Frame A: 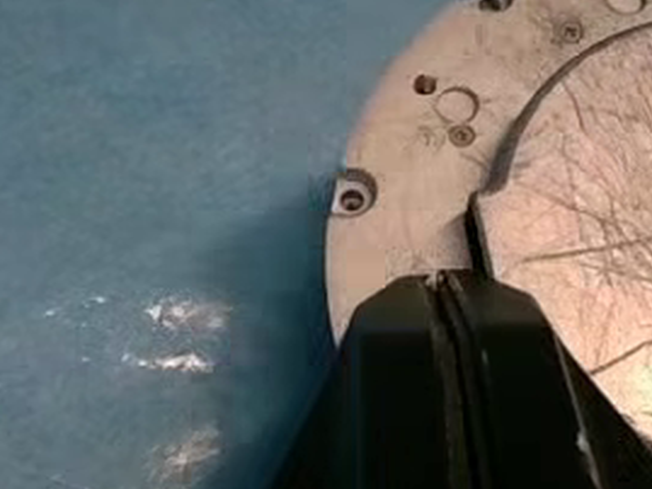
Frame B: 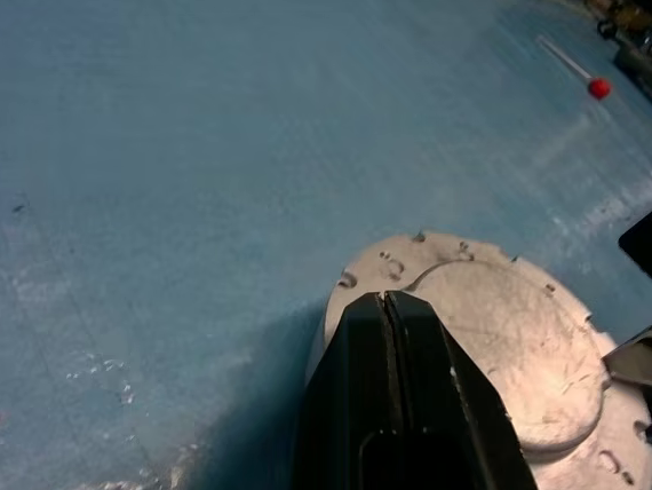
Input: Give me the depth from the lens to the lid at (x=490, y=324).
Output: approximately 109 mm
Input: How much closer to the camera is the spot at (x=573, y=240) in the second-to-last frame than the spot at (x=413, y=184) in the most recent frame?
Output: 131 mm
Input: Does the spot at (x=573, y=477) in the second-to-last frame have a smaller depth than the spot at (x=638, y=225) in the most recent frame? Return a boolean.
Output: true
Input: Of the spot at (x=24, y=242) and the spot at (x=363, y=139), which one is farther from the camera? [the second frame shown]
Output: the spot at (x=363, y=139)
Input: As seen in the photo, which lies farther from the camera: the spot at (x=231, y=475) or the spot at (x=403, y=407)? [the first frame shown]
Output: the spot at (x=231, y=475)
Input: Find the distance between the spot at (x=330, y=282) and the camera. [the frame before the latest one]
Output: approximately 107 mm
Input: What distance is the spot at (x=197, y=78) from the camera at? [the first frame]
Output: approximately 162 mm
